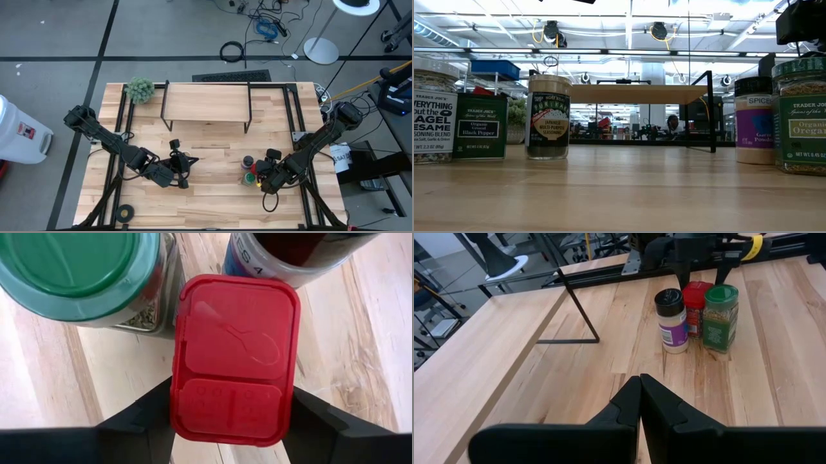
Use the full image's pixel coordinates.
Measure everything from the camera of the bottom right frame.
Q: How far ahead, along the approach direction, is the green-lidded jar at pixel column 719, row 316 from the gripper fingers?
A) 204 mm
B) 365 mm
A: A)
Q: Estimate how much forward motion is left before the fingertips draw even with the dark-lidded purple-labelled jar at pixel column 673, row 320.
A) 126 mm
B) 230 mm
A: B)
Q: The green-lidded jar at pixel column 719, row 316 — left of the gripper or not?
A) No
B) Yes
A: A)
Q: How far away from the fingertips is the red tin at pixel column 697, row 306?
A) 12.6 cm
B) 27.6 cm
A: B)
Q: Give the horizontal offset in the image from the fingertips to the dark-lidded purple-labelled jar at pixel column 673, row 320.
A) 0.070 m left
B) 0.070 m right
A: B)
